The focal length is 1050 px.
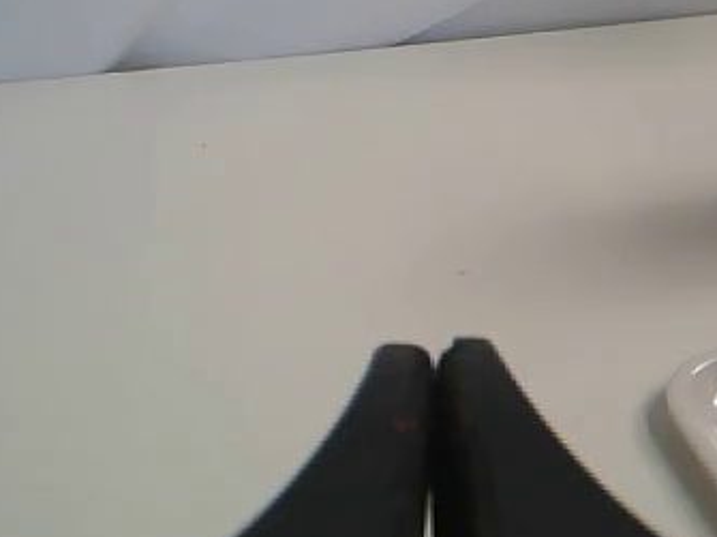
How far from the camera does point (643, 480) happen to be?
367mm

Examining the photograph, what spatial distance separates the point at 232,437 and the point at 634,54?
404 millimetres

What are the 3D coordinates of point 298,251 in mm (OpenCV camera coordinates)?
(-29, -8, 509)

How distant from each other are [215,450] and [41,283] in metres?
0.15

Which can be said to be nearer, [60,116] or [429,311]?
[429,311]

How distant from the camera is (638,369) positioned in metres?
0.41

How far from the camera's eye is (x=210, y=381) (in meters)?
0.43

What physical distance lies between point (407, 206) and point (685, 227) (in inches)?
5.43

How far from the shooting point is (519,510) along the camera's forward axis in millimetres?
83

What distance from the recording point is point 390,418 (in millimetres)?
105

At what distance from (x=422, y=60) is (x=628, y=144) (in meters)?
0.18

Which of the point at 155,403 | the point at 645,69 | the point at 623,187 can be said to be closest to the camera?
the point at 155,403

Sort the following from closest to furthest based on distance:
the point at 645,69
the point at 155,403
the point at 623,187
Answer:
the point at 155,403 → the point at 623,187 → the point at 645,69

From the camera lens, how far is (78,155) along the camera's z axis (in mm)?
617

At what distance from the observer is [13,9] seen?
0.68 meters

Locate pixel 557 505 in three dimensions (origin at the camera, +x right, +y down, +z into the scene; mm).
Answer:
(16, 18, 83)

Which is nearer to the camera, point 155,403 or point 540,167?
point 155,403

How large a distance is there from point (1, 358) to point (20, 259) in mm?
78

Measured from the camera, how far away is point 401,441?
99mm

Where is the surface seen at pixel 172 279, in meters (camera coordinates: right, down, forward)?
(-0.086, 0.004, 0.500)

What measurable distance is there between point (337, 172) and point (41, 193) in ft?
0.52

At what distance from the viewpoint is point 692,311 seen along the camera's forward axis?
17.43 inches

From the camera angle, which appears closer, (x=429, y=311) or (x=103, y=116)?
(x=429, y=311)
